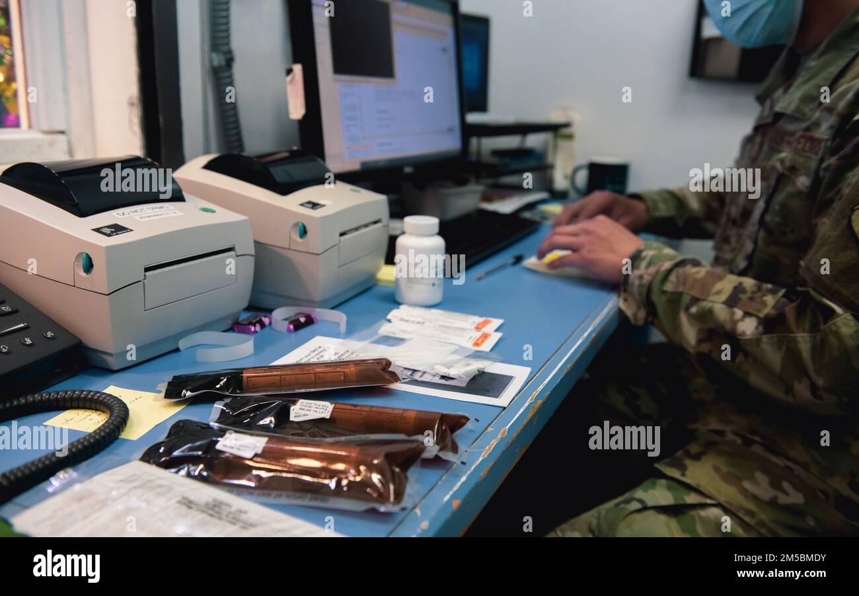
Q1. What is the distance between the camera and the yellow sticky note at <136, 419>?
[a] 0.998 m
[b] 0.633 m
[c] 0.402 m
A1. [b] 0.633 m

Q2. What's the camera depth reading for the paper document at <155, 510>?
[a] 3.437 m
[b] 1.847 m
[c] 0.533 m
[d] 0.992 m
A2. [c] 0.533 m

Q3. How far does the camera sit from the black keyboard at <480, 234>?
[a] 2.277 m
[b] 0.594 m
[c] 0.303 m
[d] 1.163 m
A3. [d] 1.163 m

Q4. From the camera's point of view, which is nearer: the white label printer at <297, 225> or the point at <263, 445>?
[a] the point at <263, 445>
[b] the white label printer at <297, 225>
A4. [a] the point at <263, 445>

Q5. Please report the distance between the lens and the printer lid at <273, 169>.
[a] 0.853 m
[b] 0.531 m
A5. [a] 0.853 m

